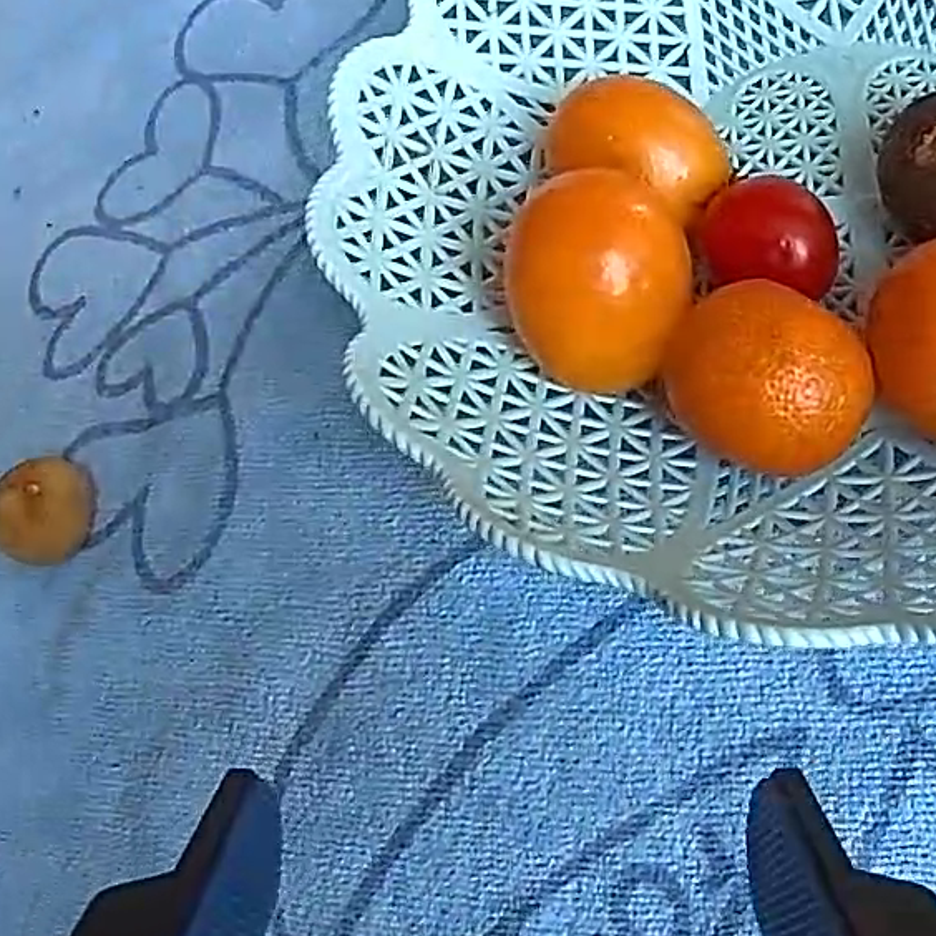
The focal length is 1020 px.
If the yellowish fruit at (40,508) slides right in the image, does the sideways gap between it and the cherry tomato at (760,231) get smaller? yes
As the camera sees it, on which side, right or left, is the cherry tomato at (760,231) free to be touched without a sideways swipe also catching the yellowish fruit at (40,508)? right
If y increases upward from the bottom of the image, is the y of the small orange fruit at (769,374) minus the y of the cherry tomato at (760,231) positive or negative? negative
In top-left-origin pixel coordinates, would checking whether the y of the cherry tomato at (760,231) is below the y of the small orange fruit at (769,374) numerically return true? yes
